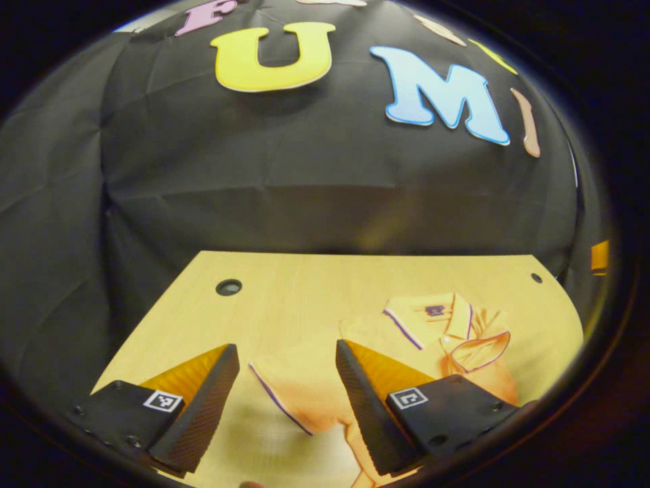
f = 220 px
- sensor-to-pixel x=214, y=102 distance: 41 centimeters
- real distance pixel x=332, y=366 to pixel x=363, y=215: 41 centimeters
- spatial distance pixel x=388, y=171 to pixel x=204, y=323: 56 centimeters
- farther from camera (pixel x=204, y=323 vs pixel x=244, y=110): pixel x=244, y=110
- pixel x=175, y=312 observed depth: 32 centimeters
